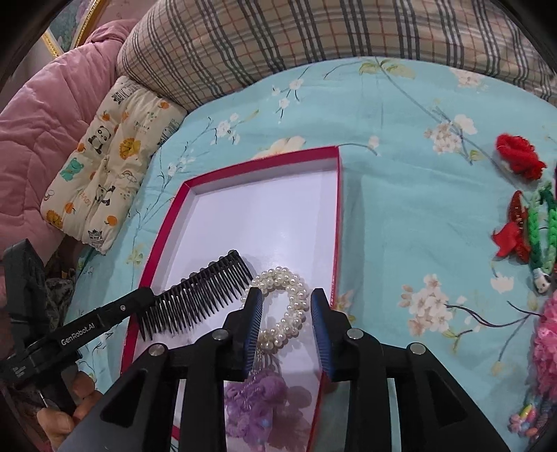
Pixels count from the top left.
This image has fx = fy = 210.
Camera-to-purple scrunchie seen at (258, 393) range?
~4.2 inches
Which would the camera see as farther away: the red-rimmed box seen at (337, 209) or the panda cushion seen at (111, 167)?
the panda cushion
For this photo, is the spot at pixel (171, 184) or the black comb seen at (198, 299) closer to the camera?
the black comb seen at (198, 299)
